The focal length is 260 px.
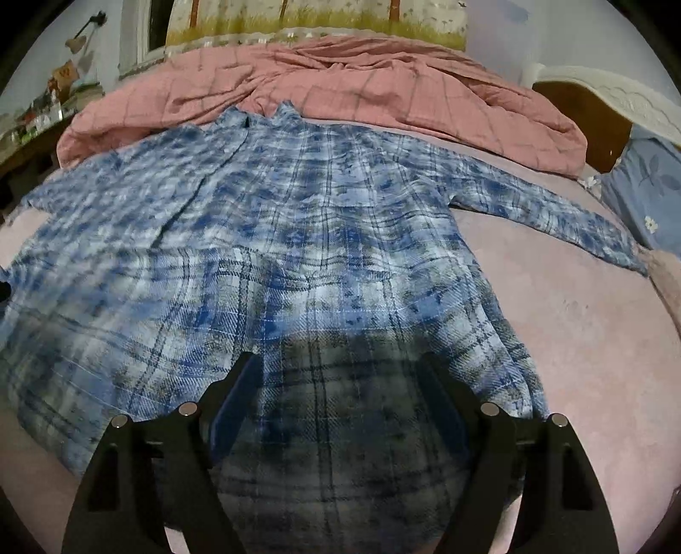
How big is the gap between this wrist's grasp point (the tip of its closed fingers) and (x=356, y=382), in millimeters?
21

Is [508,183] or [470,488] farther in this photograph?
[508,183]

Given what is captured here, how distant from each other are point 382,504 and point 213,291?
129mm

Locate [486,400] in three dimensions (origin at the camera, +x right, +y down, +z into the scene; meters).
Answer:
(0.062, 0.048, 0.091)

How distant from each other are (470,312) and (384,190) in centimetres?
16.9

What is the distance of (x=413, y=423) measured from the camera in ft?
0.310

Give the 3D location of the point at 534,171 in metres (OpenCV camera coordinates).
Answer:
(0.465, -0.277, 0.450)

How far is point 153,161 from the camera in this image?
313mm

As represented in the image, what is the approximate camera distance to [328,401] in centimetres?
10.4

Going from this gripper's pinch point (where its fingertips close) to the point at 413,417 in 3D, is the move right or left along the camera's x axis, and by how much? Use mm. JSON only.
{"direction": "right", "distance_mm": 30}

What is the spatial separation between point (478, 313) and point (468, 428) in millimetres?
74

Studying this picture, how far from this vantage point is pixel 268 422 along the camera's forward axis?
96mm

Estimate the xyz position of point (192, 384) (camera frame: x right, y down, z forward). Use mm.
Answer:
(-67, 44, 100)

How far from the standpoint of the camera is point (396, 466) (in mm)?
83

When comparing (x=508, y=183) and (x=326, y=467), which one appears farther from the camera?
(x=508, y=183)

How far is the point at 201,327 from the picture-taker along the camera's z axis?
0.389ft

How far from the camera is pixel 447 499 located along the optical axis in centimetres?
7.0

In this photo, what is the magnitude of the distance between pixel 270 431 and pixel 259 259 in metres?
0.096

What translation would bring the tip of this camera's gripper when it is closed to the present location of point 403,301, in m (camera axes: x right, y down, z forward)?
(0.034, -0.029, 0.010)

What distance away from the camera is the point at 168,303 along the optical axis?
0.408ft

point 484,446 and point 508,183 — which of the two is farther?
point 508,183

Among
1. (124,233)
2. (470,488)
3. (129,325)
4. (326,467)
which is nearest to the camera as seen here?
(470,488)

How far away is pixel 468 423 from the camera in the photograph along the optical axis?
0.208ft

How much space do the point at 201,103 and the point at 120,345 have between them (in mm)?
649

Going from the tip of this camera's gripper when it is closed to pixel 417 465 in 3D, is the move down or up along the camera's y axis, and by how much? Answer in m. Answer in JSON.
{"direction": "down", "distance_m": 0.034}

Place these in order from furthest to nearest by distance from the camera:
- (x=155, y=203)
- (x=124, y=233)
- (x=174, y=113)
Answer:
(x=174, y=113)
(x=155, y=203)
(x=124, y=233)

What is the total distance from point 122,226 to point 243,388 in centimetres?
22.2
